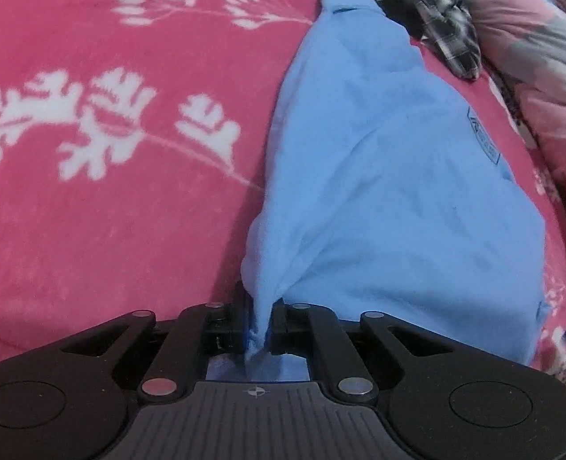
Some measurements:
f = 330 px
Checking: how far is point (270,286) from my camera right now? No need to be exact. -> I'd estimate 13 cm.
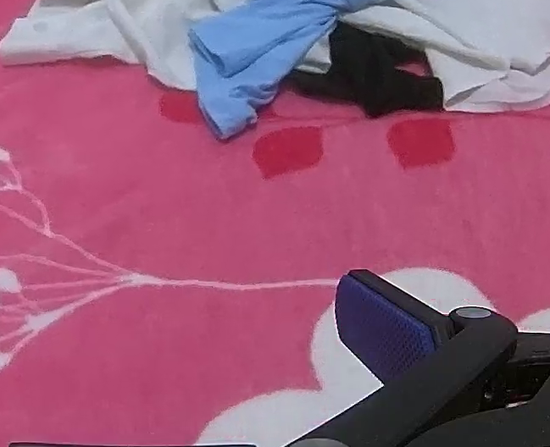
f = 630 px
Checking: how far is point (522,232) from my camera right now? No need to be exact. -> I'd estimate 36 cm.
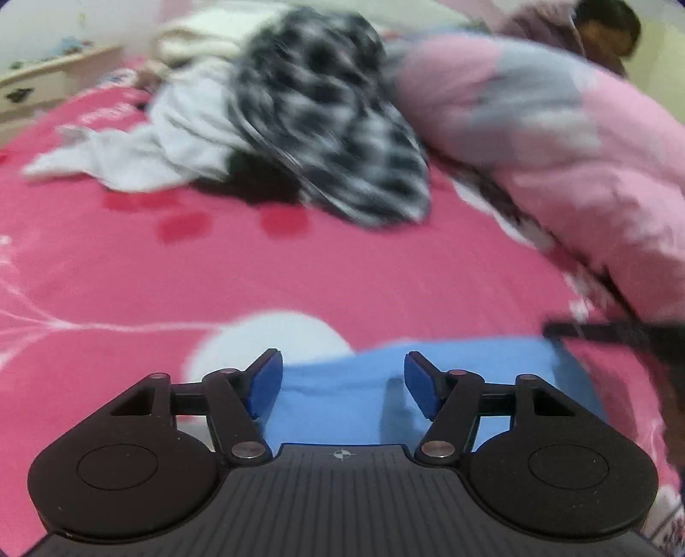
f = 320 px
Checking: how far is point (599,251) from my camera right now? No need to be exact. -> I'd estimate 30 cm.
